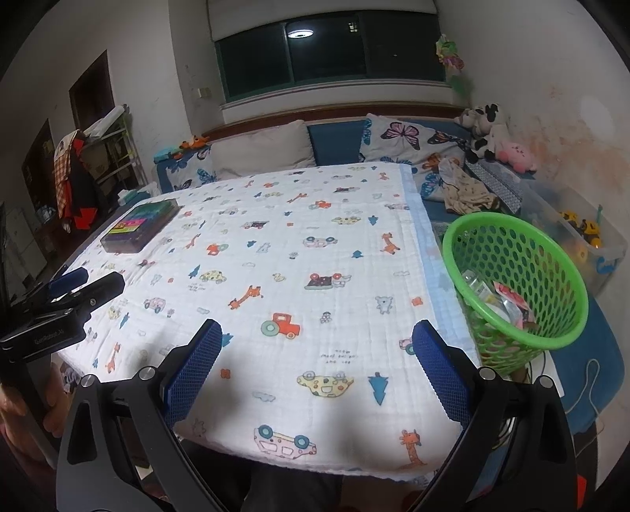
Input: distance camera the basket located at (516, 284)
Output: 36.2 centimeters
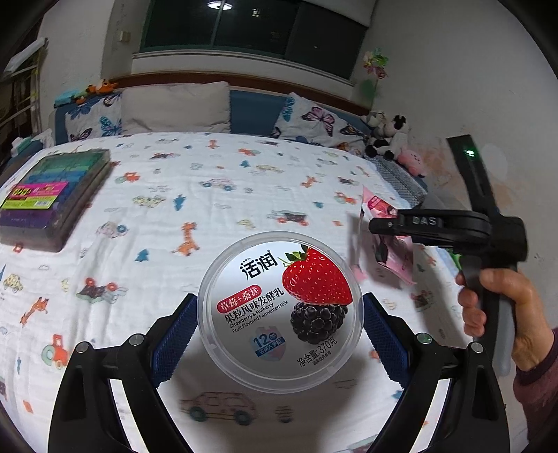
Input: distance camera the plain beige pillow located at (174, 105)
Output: 80.9 centimeters
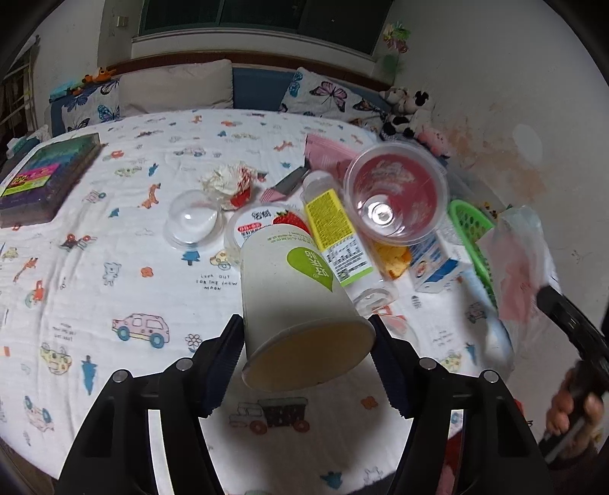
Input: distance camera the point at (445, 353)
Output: 19.9 centimeters
